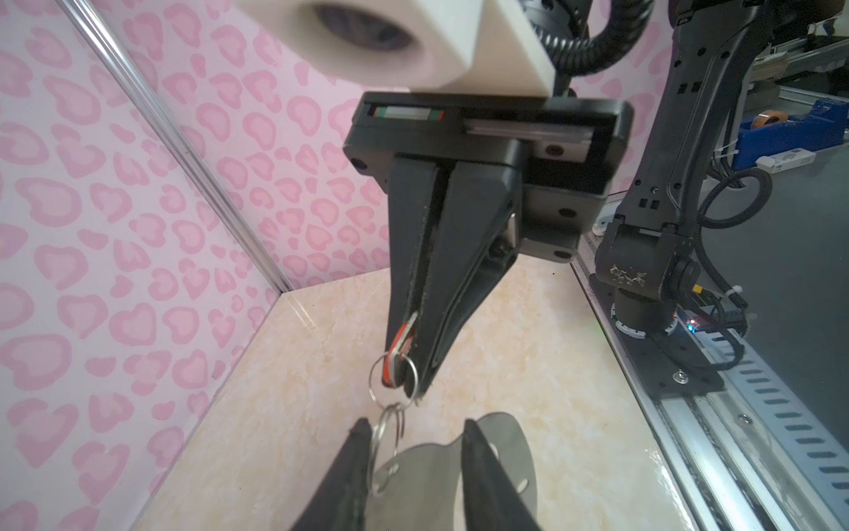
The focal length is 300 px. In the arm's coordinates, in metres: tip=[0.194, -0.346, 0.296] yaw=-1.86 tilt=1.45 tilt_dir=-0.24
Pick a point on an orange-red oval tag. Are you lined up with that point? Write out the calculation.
Orange-red oval tag: pixel (398, 352)
Spot straight below the gripper: below the image
Error right in the image ≈ 0.001 m
Error up in the image ≈ 0.020 m
Image right, in the arm's axes = (cos(yaw), sin(yaw)) = (cos(-1.86), sin(-1.86)) = (-0.285, -0.958)
Image up, in the arm's axes = (-sin(yaw), cos(yaw)) = (0.958, -0.285)
Move = error right × image right + error up × image up = 0.001 × (-0.285, -0.958) + 0.020 × (0.958, -0.285) = (0.019, -0.007) m
Target = tip + move = (0.194, -0.346) + (0.019, -0.007) = (0.213, -0.353) m
Length of the move = √(0.019² + (-0.007)²) = 0.02025 m
Lined up (within 0.02 m)? 0.02025 ≥ 0.02, so no
